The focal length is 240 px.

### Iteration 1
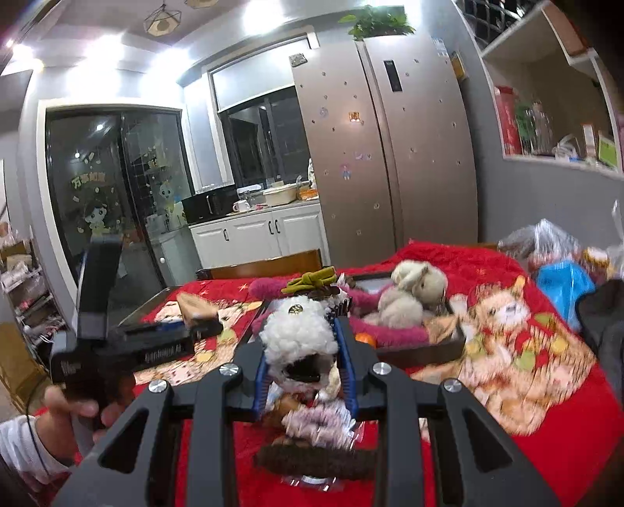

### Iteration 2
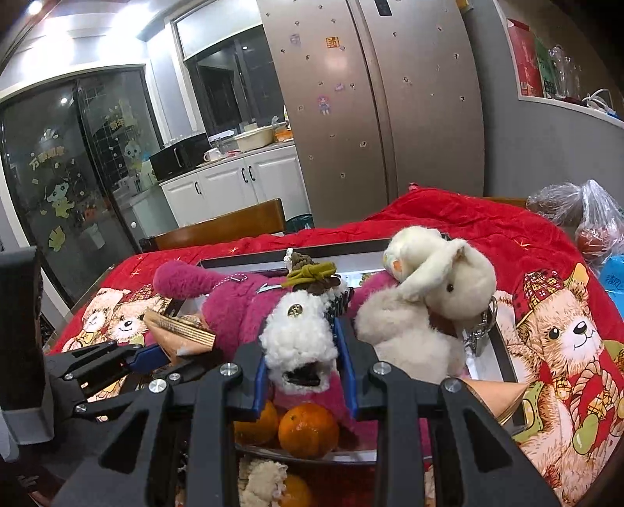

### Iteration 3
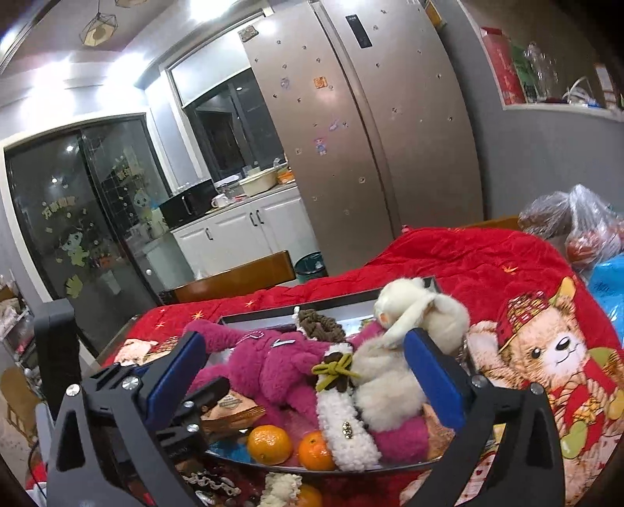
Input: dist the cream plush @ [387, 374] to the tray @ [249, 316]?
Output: Roughly 23.1 cm in a straight line.
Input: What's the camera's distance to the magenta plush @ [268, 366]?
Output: 20.9 cm, roughly.
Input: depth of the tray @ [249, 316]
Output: 33.7 cm, roughly.
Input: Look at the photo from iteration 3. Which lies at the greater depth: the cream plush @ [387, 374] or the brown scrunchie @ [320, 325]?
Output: The brown scrunchie, by depth.
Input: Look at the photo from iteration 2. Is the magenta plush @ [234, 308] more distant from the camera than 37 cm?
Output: nope
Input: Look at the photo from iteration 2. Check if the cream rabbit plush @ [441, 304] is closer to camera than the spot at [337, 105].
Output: yep
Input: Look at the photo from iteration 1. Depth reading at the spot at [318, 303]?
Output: About 12.7 cm.
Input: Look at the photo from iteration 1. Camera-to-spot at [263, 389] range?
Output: 7.8 cm or so.
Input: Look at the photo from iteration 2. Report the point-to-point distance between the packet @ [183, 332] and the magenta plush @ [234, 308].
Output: 4.7 cm or so.
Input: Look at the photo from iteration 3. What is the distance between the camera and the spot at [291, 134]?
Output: I'd say 98.4 cm.
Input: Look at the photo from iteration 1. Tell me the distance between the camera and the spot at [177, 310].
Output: Approximately 54.5 cm.
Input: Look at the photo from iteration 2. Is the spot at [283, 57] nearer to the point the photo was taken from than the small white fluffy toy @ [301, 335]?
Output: nope
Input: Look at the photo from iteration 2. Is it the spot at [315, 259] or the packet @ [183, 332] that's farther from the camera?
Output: The spot at [315, 259] is deeper.
